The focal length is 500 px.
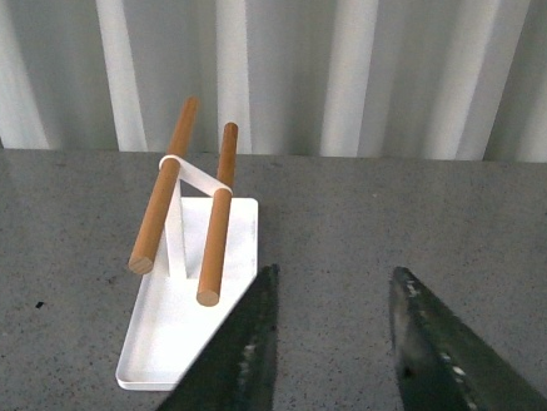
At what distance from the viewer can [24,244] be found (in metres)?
0.531

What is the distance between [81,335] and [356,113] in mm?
425

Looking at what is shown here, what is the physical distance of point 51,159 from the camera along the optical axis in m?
0.682

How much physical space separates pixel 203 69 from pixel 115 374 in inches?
16.32

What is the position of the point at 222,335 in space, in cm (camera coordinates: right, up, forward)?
(-0.8, -2.0, 7.9)

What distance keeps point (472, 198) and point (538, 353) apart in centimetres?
24.4

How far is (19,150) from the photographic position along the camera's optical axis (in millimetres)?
701

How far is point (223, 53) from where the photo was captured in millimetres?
626

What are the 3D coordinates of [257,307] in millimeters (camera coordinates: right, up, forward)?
(-3, -17, 85)

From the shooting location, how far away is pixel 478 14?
0.590 m

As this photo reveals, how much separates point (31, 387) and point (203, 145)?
1.382 ft

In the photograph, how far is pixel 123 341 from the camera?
0.429 meters

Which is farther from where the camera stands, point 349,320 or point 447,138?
point 447,138

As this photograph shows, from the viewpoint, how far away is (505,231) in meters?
0.575

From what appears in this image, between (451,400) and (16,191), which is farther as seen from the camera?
(16,191)

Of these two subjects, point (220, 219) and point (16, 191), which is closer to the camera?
point (220, 219)

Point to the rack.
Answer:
(190, 300)

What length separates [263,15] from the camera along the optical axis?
0.588 meters
